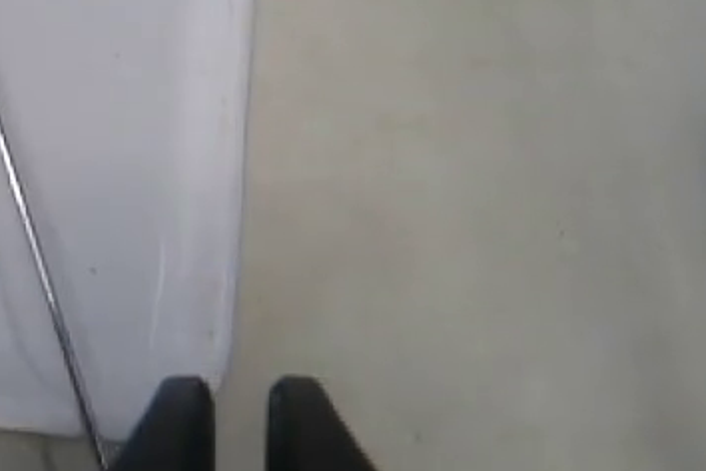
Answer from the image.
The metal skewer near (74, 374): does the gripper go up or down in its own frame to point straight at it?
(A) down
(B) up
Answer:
(A) down
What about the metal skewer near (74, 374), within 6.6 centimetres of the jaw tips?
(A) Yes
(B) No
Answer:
(B) No
